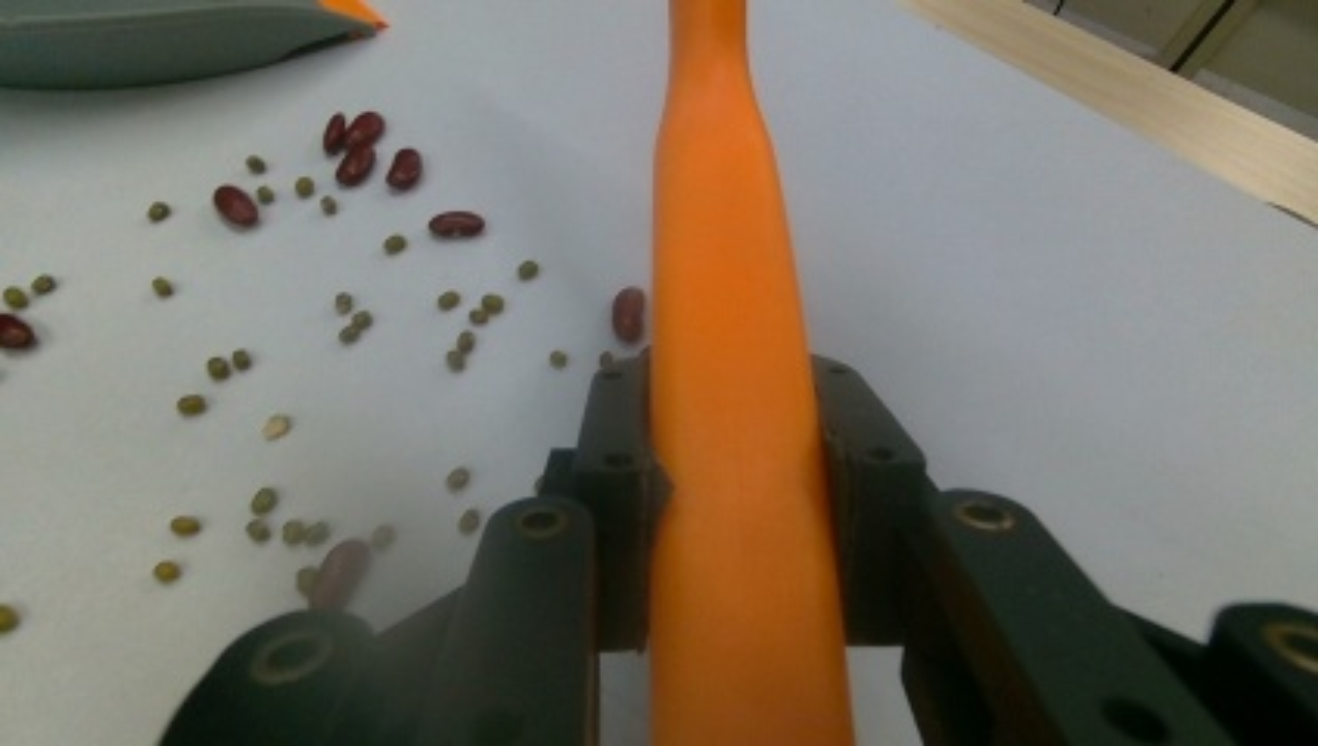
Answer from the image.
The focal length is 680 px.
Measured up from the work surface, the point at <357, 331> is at 0.0 centimetres.
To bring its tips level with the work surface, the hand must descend 4.7 centimetres.
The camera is 14.3 centimetres above the work surface.
